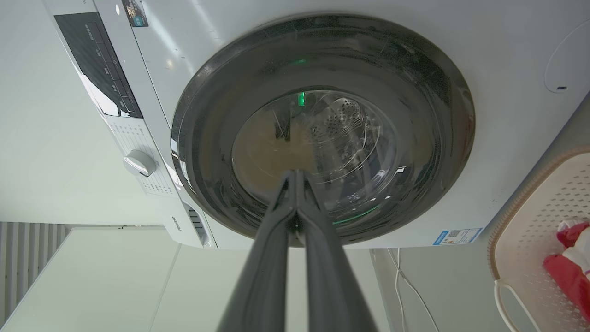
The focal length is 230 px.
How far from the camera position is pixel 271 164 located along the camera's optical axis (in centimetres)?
46.2

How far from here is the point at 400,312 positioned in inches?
43.30

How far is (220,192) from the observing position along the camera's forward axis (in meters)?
0.431

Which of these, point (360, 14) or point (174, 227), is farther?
point (174, 227)

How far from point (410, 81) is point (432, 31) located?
77mm

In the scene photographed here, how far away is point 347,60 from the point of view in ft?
0.906

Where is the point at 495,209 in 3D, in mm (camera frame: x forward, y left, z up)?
(515, -474, -108)

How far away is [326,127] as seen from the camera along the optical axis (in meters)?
0.419

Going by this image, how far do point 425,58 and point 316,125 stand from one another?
0.191m

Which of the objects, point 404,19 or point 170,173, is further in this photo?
point 170,173

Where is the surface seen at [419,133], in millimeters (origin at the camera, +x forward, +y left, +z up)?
(352, -198, 47)

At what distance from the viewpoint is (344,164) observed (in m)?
0.475

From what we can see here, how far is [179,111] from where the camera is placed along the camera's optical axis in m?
0.316

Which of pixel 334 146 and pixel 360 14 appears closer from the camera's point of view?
pixel 360 14

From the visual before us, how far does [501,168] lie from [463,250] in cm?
36.6

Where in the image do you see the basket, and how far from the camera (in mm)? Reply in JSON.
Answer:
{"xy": [544, 202], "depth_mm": 343}

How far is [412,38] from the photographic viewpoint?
281 mm

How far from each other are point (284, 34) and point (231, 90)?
0.095 meters
